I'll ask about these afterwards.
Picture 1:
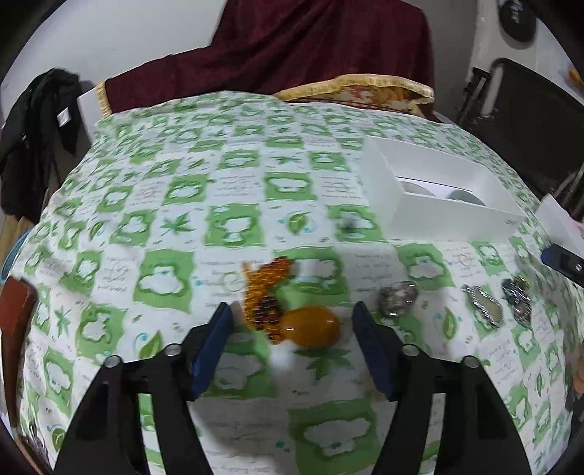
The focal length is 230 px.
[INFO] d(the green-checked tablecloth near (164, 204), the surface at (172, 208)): 12 mm
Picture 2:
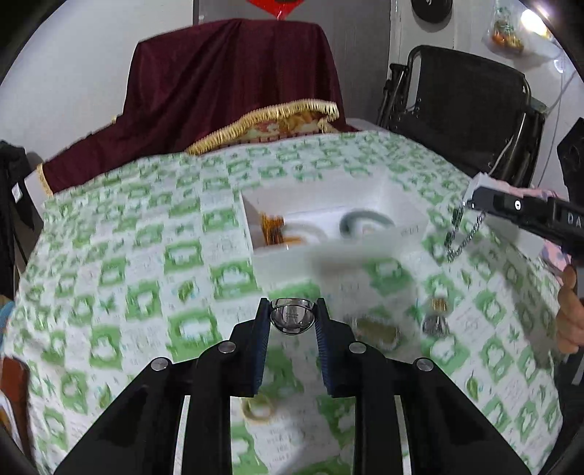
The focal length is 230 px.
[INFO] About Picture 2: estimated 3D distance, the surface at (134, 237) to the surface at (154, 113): 252 mm
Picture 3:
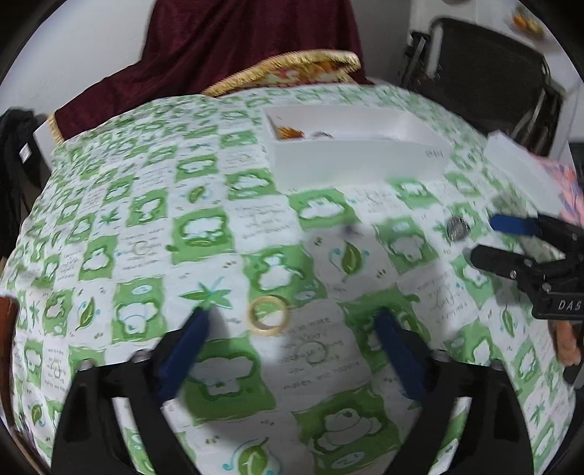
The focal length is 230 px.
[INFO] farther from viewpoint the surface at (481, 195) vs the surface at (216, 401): the surface at (481, 195)
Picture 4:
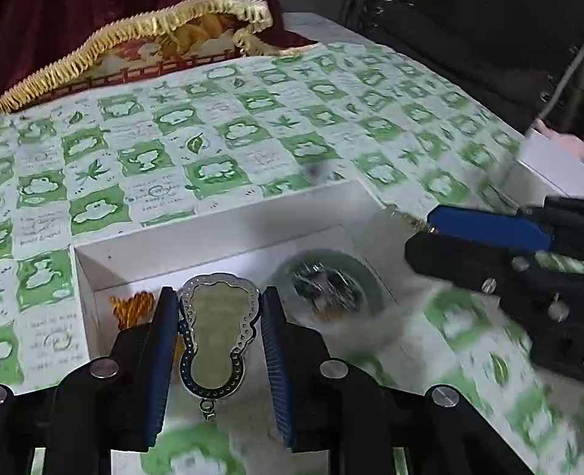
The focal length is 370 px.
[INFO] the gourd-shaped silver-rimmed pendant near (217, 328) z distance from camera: 121 mm
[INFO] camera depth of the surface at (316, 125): 359 mm
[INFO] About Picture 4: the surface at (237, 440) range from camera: 166 mm
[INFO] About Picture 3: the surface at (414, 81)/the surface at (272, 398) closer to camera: the surface at (272, 398)
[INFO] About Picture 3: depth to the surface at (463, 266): 136 mm
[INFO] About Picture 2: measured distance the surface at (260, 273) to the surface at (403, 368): 135 mm
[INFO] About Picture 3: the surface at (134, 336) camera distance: 101 mm
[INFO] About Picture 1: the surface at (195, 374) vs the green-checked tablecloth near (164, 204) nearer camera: the surface at (195, 374)
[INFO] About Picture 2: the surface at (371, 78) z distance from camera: 708 mm
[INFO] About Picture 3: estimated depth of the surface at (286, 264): 136 mm
